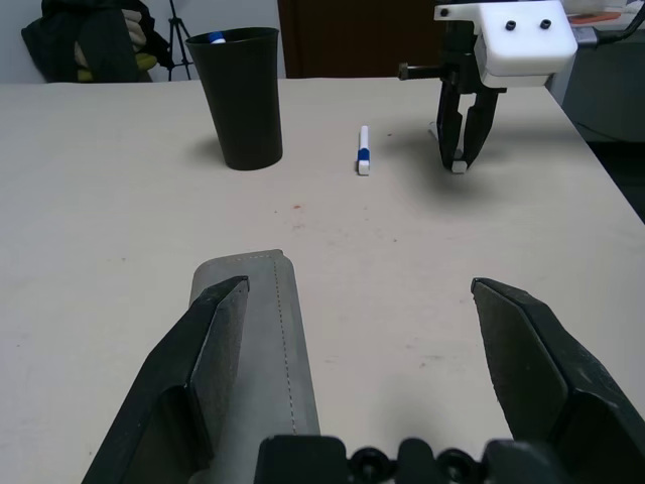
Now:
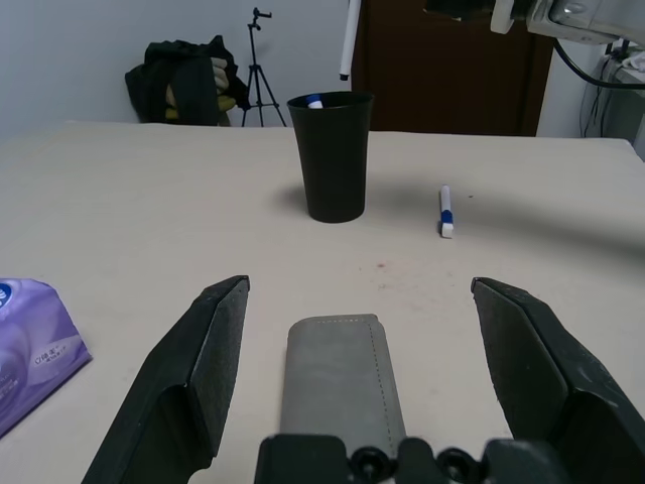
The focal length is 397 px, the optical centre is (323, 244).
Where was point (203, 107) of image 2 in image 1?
[119, 66]
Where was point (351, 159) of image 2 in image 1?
[260, 100]
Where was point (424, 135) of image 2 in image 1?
[348, 80]
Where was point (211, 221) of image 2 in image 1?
[120, 178]
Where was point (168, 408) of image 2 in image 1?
on the gripper
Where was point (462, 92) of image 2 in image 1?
[393, 41]
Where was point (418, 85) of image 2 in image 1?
[350, 35]
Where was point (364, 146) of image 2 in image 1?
[274, 84]
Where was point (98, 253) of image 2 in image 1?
out of view
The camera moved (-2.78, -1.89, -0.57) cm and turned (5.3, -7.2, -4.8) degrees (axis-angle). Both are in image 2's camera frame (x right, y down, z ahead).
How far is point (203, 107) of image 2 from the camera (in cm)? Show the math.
In image 1: (119, 66)
Lens distortion: small
Without the rotation = (119, 66) rotated by (-5.3, 7.2, 4.8) degrees = (197, 103)
Shift in x = 197 - 203 = -6 px, too small to triangulate
Depth by eye ≈ 162.5 cm
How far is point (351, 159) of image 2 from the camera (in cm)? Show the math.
In image 1: (260, 100)
Lens distortion: small
Without the rotation = (260, 100) rotated by (-5.3, 7.2, 4.8) degrees = (322, 139)
Shift in x = 322 - 351 = -29 px
Pixels from centre = 322 - 323 = -1 px
Depth = (focal length * move right - pixels from centre * move ahead) / shift = (397 * (-2.78) - (-1) * (-0.57)) / (-29) = (-1103.66 - 0.57) / (-29) = -1104.23 / (-29) = 38.1 cm
